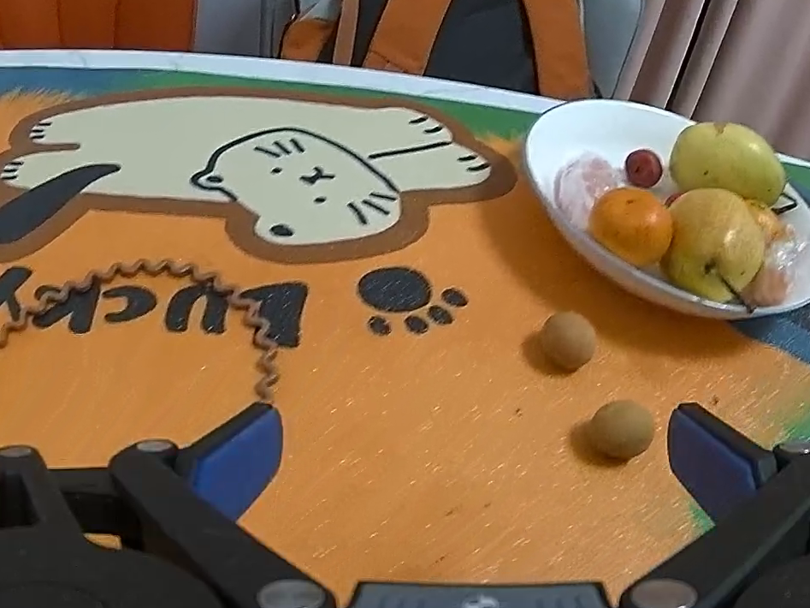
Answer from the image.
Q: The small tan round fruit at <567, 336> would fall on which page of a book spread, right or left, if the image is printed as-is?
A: right
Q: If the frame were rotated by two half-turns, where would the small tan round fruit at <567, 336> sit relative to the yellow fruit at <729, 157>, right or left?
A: left
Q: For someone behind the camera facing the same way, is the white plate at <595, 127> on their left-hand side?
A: no
